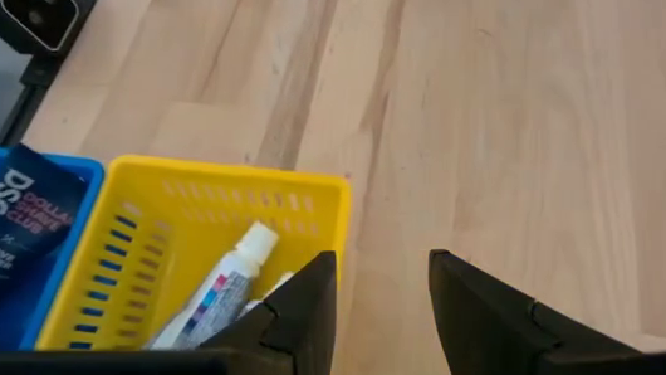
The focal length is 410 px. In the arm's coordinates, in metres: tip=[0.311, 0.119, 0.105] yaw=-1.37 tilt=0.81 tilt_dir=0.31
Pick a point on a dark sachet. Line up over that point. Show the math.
Dark sachet: pixel (1, 220)
Where the gripper would land: (388, 324)
Gap right in the picture ≈ -0.176 m
Gap up in the picture ≈ 0.039 m
Picture right, in the arm's axes = (cos(yaw), sin(yaw)) = (cos(-1.37), sin(-1.37)) = (0.199, -0.980)
Picture up, in the arm's axes = (-sin(yaw), cos(yaw)) = (0.980, 0.199)
Move = gap right × picture right + gap up × picture up = -0.176 × (0.199, -0.980) + 0.039 × (0.980, 0.199) = (0.003, 0.180) m
New position = tip + move = (0.311, 0.119) + (0.003, 0.180) = (0.314, 0.299) m
Length of the move = √(0.003² + 0.180²) = 0.180 m
Lined up before moving (within 0.02 m)? 0.180 ≥ 0.02, so no
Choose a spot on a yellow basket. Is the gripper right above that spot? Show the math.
Yellow basket: pixel (314, 201)
Where the gripper would land: (388, 324)
Gap right in the picture ≈ -0.030 m
Gap up in the picture ≈ 0.047 m
Picture right, in the arm's axes = (cos(yaw), sin(yaw)) = (cos(-1.37), sin(-1.37)) = (0.199, -0.980)
Picture up, in the arm's axes = (-sin(yaw), cos(yaw)) = (0.980, 0.199)
Move = gap right × picture right + gap up × picture up = -0.030 × (0.199, -0.980) + 0.047 × (0.980, 0.199) = (0.040, 0.039) m
New position = tip + move = (0.311, 0.119) + (0.040, 0.039) = (0.351, 0.158) m
Length of the move = √(0.040² + 0.039²) = 0.056 m
Lined up (within 0.02 m)? 0.056 ≥ 0.02, so no
